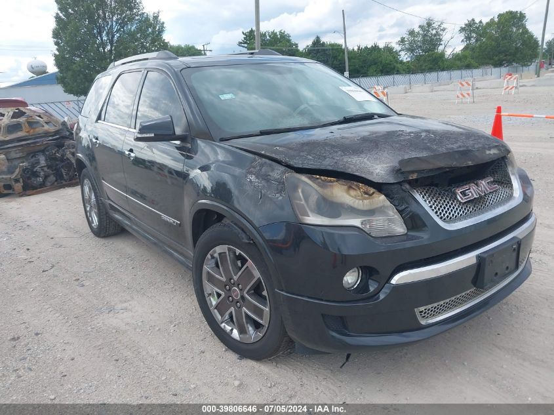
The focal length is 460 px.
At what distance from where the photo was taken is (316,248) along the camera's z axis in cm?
223

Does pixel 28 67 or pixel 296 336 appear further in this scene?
pixel 28 67

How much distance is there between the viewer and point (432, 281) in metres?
2.25

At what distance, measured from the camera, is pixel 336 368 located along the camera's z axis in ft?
9.11

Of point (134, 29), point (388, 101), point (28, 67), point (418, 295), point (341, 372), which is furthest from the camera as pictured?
point (28, 67)

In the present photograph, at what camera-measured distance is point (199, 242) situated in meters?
2.98

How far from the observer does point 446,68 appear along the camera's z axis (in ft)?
258

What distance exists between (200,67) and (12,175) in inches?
262

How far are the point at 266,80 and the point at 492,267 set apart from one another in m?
2.18

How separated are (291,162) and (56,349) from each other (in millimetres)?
2195

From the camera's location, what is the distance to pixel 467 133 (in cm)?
284

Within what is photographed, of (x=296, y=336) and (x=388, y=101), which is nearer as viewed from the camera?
(x=296, y=336)

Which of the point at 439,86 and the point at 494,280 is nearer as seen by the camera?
the point at 494,280

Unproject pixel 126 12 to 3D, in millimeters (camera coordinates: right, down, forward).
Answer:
(-10600, -13735, 32031)

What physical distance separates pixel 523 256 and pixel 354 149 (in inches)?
49.7

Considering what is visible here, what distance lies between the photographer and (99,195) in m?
5.05

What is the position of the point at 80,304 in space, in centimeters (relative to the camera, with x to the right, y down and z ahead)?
(-166, 82, 386)

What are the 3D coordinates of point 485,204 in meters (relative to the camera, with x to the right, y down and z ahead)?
(1.16, -0.01, 2.53)

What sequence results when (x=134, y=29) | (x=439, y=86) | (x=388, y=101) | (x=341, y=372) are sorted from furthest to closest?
(x=439, y=86) → (x=134, y=29) → (x=388, y=101) → (x=341, y=372)

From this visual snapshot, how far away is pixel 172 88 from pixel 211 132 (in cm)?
70

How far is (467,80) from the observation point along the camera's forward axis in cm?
4941

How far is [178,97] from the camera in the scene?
11.0ft

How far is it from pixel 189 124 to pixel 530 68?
261 ft
